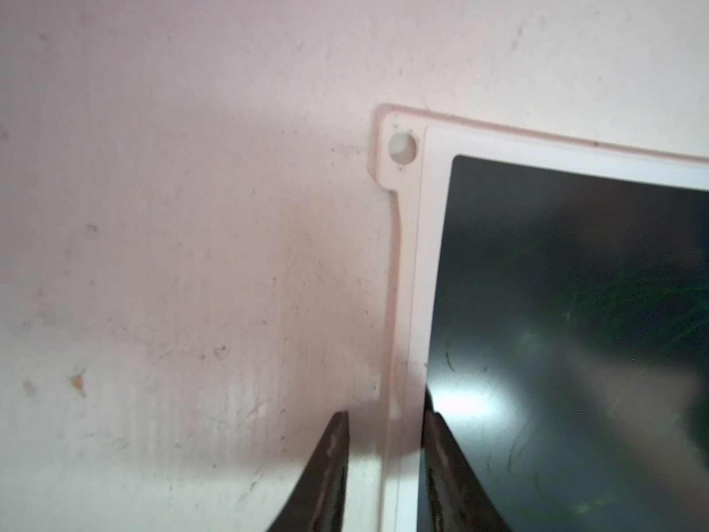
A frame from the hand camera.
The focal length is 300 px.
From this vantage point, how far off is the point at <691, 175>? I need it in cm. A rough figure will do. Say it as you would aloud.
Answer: Nine centimetres.
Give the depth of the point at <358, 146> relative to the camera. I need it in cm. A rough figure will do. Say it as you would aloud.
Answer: Eight centimetres.
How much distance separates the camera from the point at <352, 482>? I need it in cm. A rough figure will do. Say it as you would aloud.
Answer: Ten centimetres.
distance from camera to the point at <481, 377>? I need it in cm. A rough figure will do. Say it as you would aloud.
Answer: Ten centimetres.
